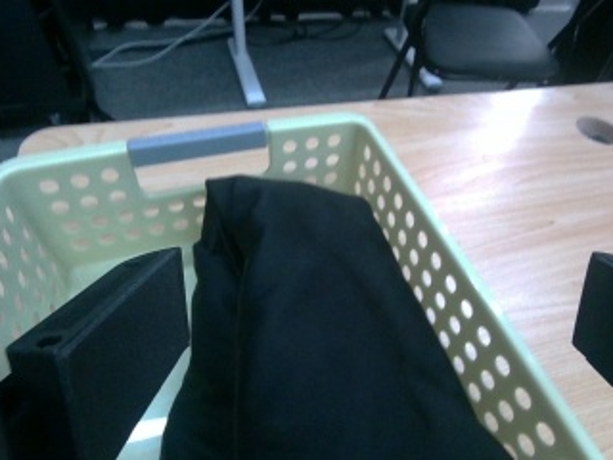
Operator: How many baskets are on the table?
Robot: One basket
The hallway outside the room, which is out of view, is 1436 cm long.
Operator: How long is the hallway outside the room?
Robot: 1436 cm
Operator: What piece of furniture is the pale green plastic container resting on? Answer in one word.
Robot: Table
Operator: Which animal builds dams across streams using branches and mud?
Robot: The beaver
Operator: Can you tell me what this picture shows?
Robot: A black cloth lies in a pale green plastic basket with holes in its sides, on a wooden table with a dark chair behind it.
Operator: Tell me how far into the scene the basket near (x=56, y=192) sits, measured from the camera. (in cm)
Robot: Approx. 23.8 centimetres
